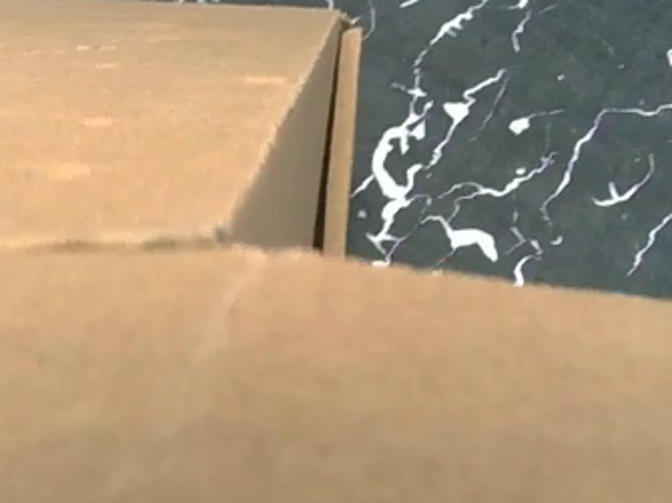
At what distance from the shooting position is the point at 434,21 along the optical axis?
31.1 cm

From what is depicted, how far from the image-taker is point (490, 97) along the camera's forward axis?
0.963ft

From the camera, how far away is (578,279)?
0.26 metres

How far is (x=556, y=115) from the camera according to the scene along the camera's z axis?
0.29m

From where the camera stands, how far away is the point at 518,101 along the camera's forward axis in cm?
29.3

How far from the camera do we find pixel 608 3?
31.6 centimetres

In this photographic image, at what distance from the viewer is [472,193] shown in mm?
274

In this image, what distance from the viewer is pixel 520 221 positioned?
26.9 cm

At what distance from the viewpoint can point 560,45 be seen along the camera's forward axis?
306mm
